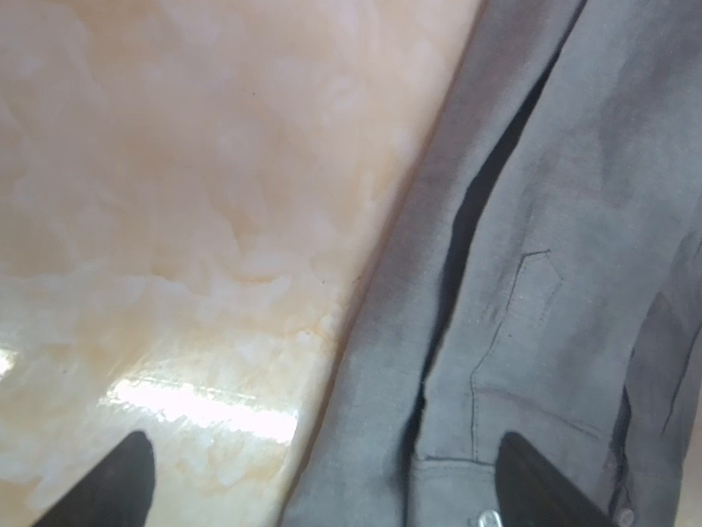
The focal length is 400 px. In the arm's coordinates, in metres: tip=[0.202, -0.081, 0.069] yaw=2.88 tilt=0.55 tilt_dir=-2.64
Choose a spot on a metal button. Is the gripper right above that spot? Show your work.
Metal button: pixel (488, 519)
Going straight down, the gripper lands at: (247, 354)
Gap right in the picture ≈ 0.100 m
Gap up in the picture ≈ -0.078 m
Picture right, in the arm's axes = (cos(yaw), sin(yaw)) = (cos(2.88), sin(2.88)) = (-0.966, 0.259)
Picture up, in the arm's axes = (-sin(yaw), cos(yaw)) = (-0.259, -0.966)
Move = gap right · picture right + gap up · picture up = 0.100 · (-0.966, 0.259) + (-0.078) · (-0.259, -0.966) = (-0.076, 0.101) m
Target = tip + move = (0.202, -0.081) + (-0.076, 0.101) = (0.126, 0.020) m
Length of the move = √((-0.076)² + 0.101²) = 0.126 m
Lined up (within 0.02 m)? 0.126 ≥ 0.02, so no
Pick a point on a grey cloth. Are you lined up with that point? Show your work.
Grey cloth: pixel (540, 318)
Going straight down, the gripper lands at: (247, 354)
Gap right in the picture ≈ 0.134 m
Gap up in the picture ≈ 0.002 m
Picture right, in the arm's axes = (cos(yaw), sin(yaw)) = (cos(2.88), sin(2.88)) = (-0.966, 0.259)
Picture up, in the arm's axes = (-sin(yaw), cos(yaw)) = (-0.259, -0.966)
Move = gap right · picture right + gap up · picture up = 0.134 · (-0.966, 0.259) + 0.002 · (-0.259, -0.966) = (-0.130, 0.033) m
Target = tip + move = (0.202, -0.081) + (-0.130, 0.033) = (0.072, -0.048) m
Length of the move = √((-0.130)² + 0.033²) = 0.134 m
Lined up (within 0.02 m)? 0.134 ≥ 0.02, so no
